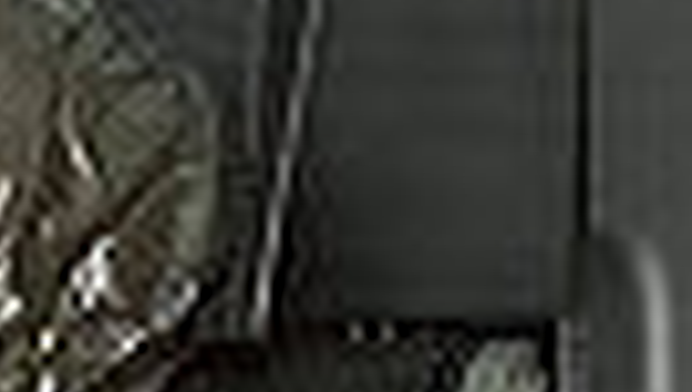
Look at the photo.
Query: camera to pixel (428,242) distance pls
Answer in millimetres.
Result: 456
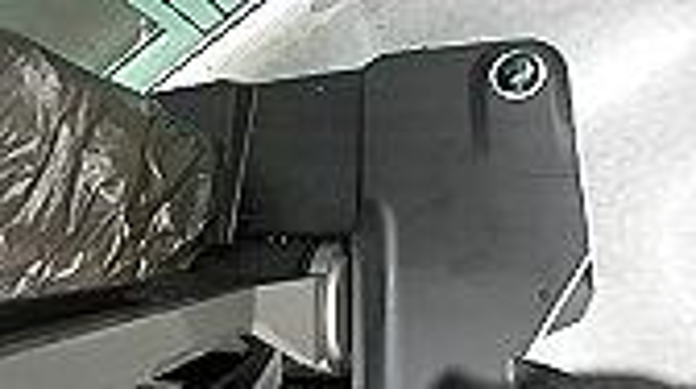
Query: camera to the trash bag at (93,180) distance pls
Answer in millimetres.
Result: 278
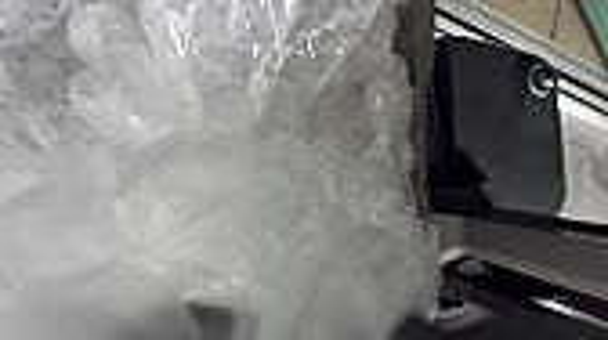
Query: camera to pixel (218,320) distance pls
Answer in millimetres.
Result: 111
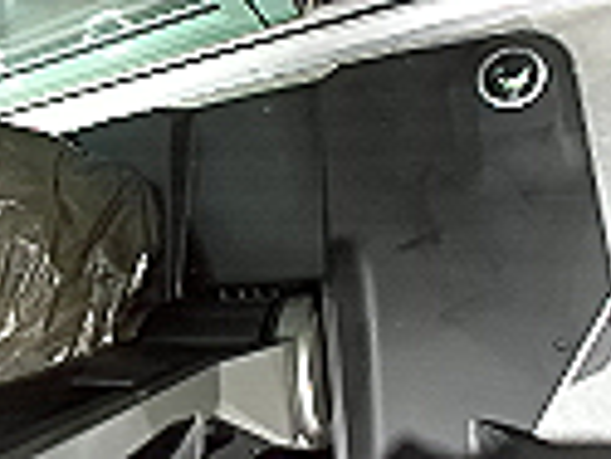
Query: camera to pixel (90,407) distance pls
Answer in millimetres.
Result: 207
